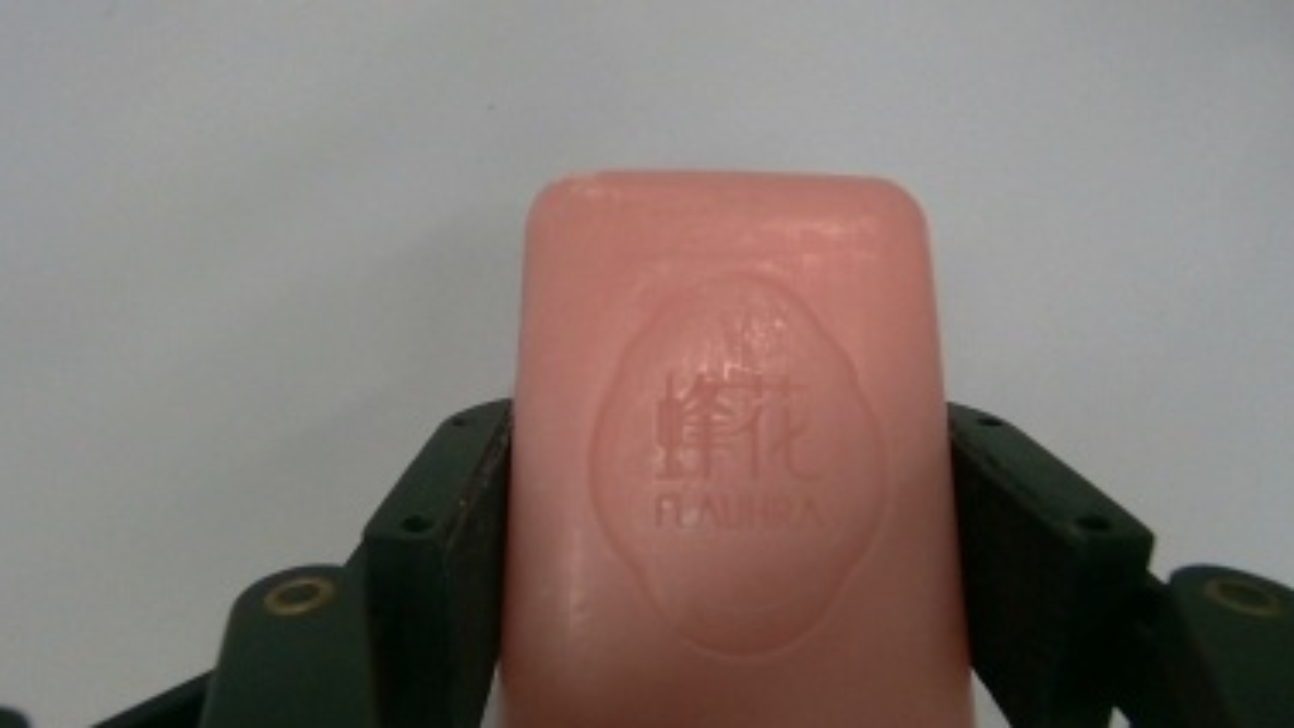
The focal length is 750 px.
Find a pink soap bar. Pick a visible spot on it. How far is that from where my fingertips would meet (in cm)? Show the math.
Where the fingertips would meet: pixel (702, 462), depth ≈ 11.4 cm
Pink soap bar: pixel (736, 678), depth ≈ 7.7 cm
Forward = object depth − fingertip depth = 7.7 − 11.4 = -3.7 cm
Right of the fingertips ≈ 0.1 cm
Down from the fingertips ≈ 2.0 cm
Total distance = √(forward² + right² + down²) = √((-3.7)² + 0.1² + 2.0²) = 4.2 cm
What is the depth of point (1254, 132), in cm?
15.3
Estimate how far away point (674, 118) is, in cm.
14.8
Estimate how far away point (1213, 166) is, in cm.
15.0
